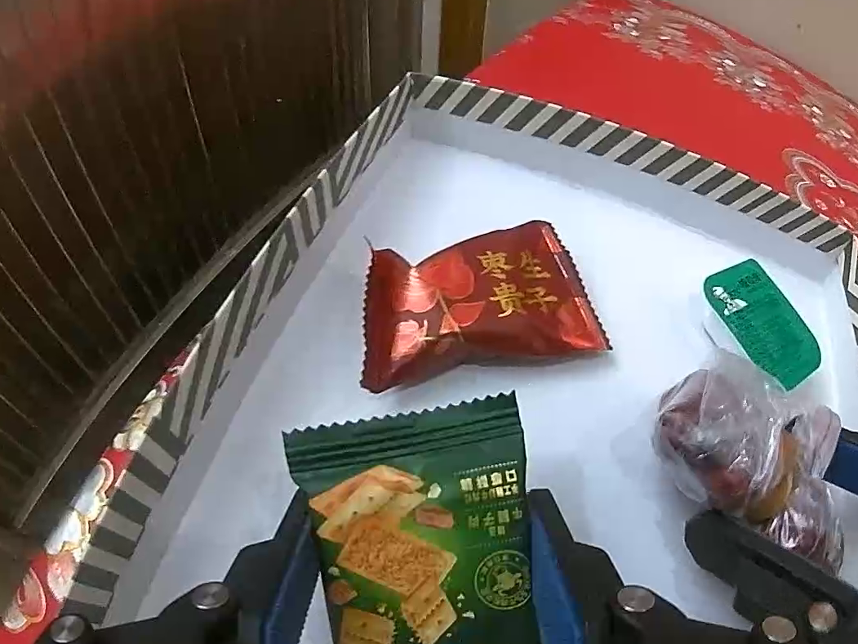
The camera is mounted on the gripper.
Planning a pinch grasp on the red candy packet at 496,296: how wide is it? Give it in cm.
3.9 cm.
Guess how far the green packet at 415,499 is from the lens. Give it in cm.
10.3 cm.
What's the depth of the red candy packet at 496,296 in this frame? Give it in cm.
14.9 cm.
